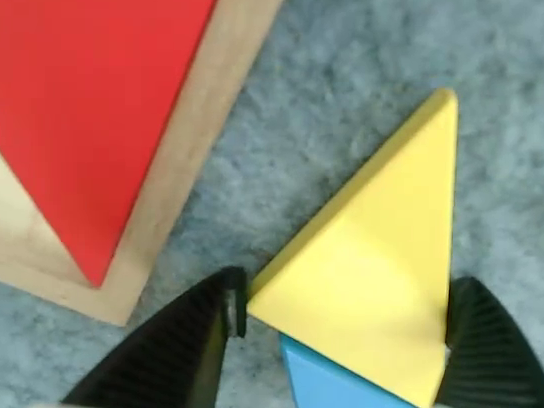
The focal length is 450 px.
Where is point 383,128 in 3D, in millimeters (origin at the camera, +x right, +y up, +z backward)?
(23, 16, -92)

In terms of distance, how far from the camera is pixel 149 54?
80 millimetres

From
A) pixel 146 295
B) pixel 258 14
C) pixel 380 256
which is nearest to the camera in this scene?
pixel 258 14

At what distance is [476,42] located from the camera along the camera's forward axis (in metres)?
0.082

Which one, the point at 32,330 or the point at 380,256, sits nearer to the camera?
the point at 380,256

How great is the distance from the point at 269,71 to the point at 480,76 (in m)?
0.040

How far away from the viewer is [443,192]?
3.59 inches

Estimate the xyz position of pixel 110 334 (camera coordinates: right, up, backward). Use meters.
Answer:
(-0.047, -0.038, -0.133)

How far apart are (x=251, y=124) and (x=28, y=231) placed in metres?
0.063

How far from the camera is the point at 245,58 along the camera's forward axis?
0.079m

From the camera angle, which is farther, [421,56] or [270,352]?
[270,352]

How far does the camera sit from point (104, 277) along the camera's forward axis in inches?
4.34

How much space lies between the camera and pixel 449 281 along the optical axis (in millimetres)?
110

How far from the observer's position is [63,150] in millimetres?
91

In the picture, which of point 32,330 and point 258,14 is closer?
point 258,14

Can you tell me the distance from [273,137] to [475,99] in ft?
0.134

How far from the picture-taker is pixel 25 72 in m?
0.083

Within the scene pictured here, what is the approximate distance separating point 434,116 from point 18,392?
0.155 meters

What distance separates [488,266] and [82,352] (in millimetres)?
117

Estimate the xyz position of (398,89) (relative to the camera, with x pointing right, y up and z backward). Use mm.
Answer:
(25, 23, -88)

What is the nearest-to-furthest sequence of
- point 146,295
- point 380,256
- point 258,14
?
point 258,14, point 380,256, point 146,295

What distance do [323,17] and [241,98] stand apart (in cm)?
2.2

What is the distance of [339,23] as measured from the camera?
0.083 m
